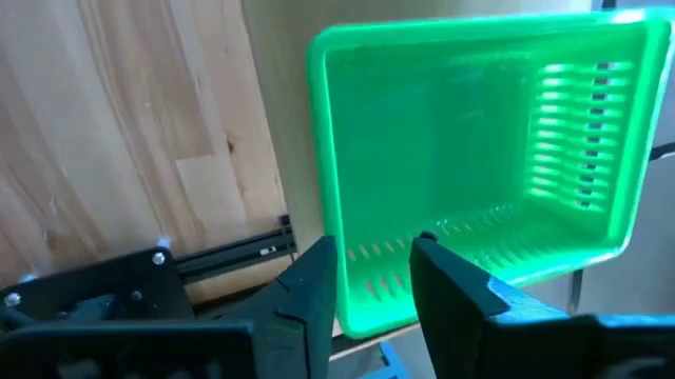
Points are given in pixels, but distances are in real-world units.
How much distance lies between the spot at pixel column 5, row 288 and the spot at pixel column 15, row 180, point to point? Reply in plain English. Answer: Approximately 8.5 cm.
How much deeper does the spot at pixel column 422, row 327 sit in the image than the spot at pixel column 299, row 302? Reply in plain English. Answer: Something like 3.0 cm.
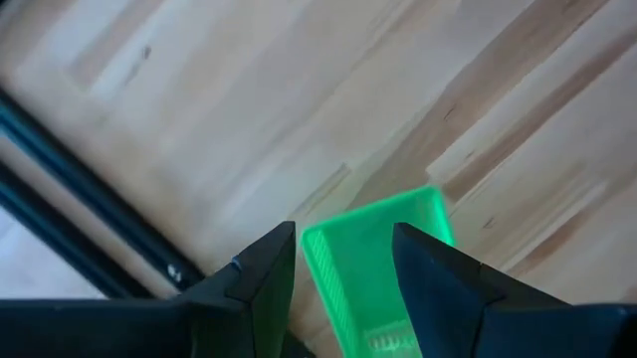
How much distance lies between the green basket at column 383, row 269 and the spot at pixel column 592, row 243, point to point? Reply in plain English. Answer: Approximately 20.7 cm.
How much deeper does the spot at pixel column 156, row 186 sit in the image than the spot at pixel column 208, row 288? Reply in plain English. Answer: Something like 24.4 cm.
